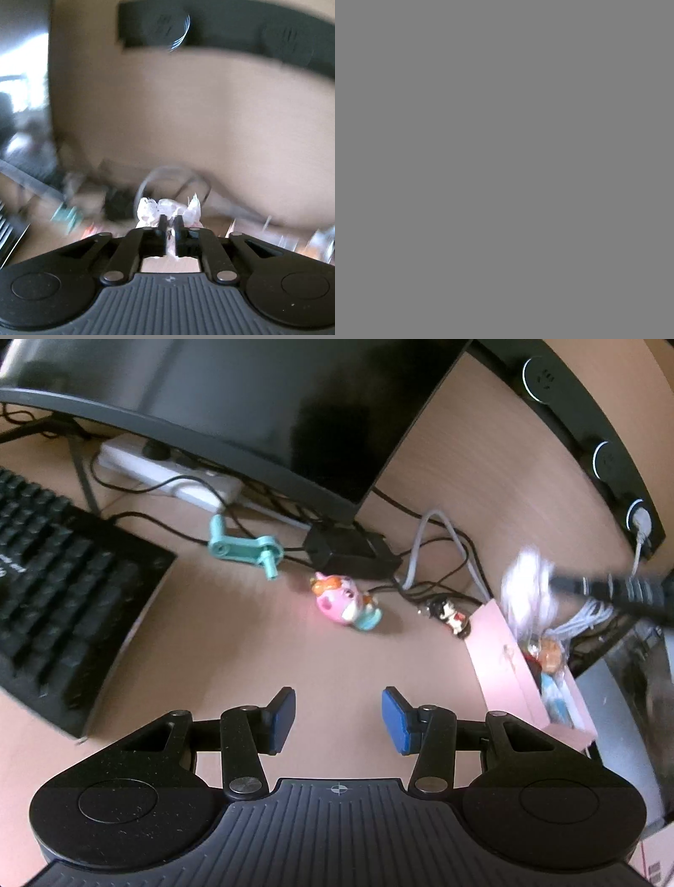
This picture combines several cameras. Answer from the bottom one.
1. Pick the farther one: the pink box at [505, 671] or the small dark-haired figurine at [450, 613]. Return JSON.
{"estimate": "small dark-haired figurine"}
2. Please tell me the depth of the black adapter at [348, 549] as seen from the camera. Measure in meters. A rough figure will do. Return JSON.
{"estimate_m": 0.33}
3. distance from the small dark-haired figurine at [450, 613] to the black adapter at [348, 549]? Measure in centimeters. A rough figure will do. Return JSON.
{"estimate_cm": 16}
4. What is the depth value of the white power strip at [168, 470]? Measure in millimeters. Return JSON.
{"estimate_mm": 273}
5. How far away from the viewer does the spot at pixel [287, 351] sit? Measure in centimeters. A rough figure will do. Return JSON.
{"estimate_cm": 15}
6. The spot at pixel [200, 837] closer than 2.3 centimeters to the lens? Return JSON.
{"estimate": false}
